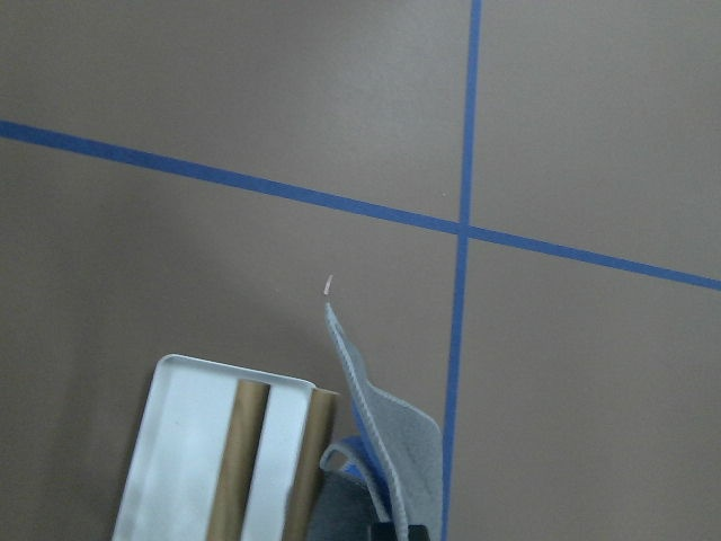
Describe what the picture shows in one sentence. A grey-brown surface crossed by blue lines holds a white tray with brown bars, next to a pointed blue-grey object at the bottom of the view.
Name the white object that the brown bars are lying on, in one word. Tray
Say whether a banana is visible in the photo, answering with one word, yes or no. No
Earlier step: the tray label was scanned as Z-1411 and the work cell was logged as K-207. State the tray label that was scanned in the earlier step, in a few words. Tray label Z-1411
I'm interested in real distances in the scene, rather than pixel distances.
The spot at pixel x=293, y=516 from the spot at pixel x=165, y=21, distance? ~0.326 metres
